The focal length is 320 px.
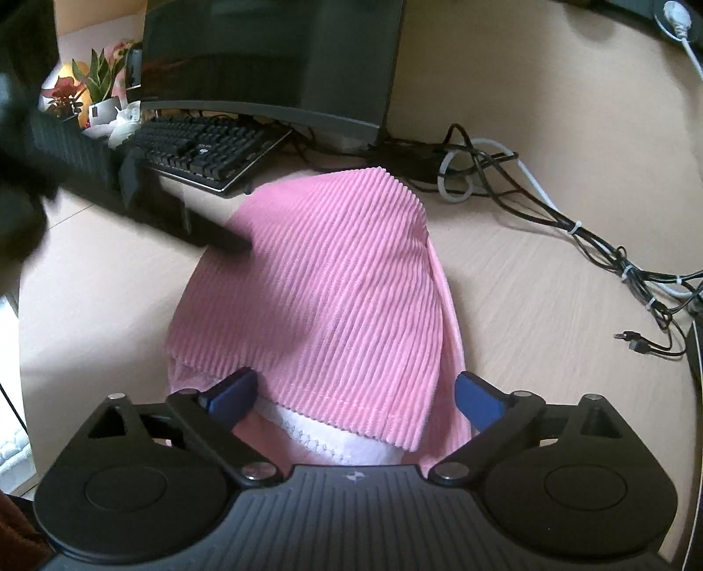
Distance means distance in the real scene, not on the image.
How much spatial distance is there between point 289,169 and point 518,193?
30.9 cm

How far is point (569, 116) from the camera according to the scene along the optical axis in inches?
11.20

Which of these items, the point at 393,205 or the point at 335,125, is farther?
the point at 335,125

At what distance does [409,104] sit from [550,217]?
0.252 meters

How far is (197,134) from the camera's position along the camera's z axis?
42.8 centimetres

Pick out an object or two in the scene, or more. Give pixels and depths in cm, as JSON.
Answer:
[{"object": "keyboard", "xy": [207, 149], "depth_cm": 40.2}]

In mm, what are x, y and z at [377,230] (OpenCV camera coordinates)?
(10, -34, 159)

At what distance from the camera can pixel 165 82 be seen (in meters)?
0.457

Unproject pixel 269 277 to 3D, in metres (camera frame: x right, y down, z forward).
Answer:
(-0.037, -0.009, 0.137)

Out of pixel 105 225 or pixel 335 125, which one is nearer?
pixel 335 125

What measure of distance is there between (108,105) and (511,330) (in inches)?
56.49

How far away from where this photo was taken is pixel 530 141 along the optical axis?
334 mm

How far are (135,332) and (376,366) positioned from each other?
0.648 feet

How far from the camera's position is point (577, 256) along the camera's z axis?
0.317 meters

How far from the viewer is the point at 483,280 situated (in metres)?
0.275

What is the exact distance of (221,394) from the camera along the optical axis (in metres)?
0.090

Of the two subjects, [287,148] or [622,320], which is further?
[287,148]

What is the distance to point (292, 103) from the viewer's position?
0.981 ft
